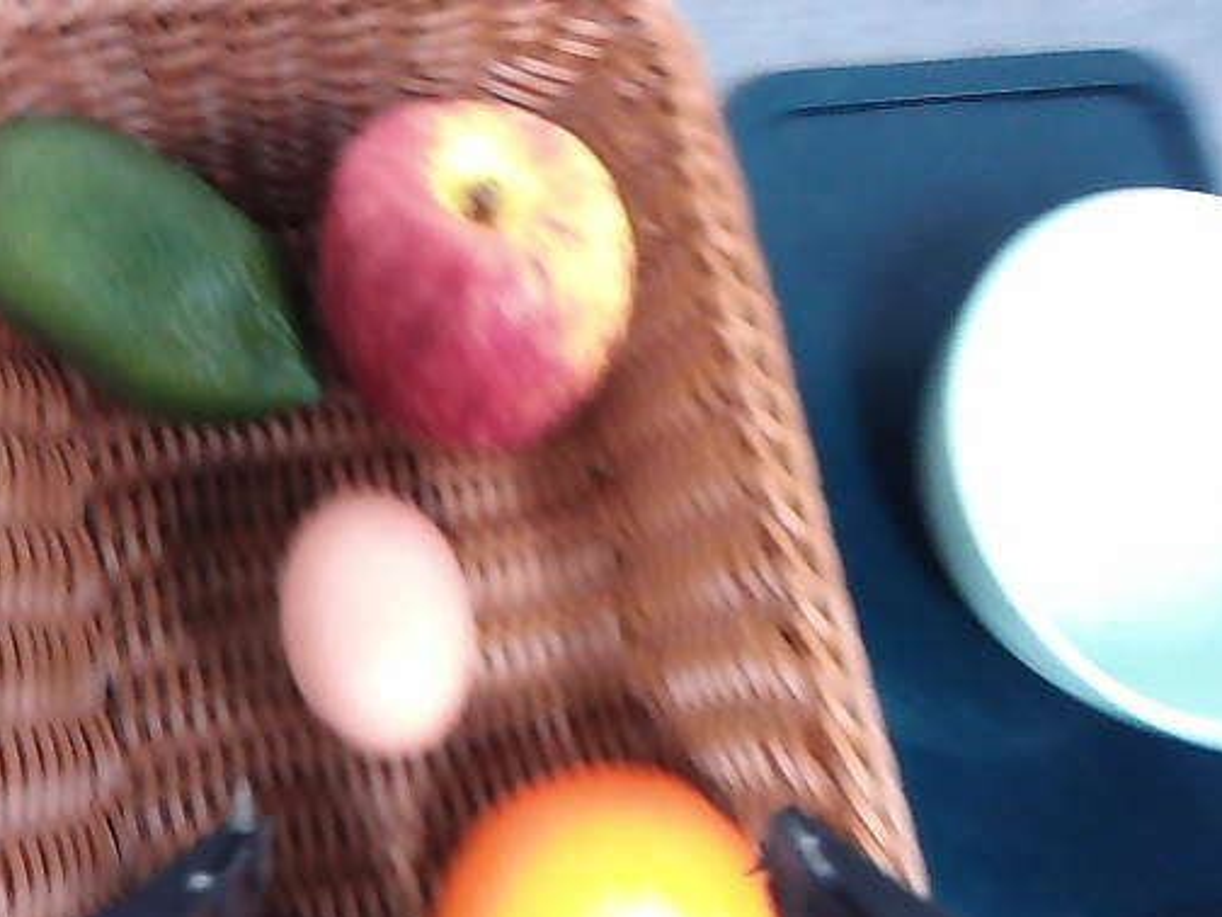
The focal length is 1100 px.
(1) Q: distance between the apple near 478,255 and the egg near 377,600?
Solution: About 7.6 centimeters
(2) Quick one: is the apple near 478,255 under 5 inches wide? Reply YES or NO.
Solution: YES
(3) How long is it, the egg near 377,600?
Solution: About 6.0 centimeters
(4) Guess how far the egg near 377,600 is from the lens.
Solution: About 24.0 centimeters
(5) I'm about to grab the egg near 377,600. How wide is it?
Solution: About 4.3 centimeters
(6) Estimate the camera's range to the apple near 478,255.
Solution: About 22.2 centimeters
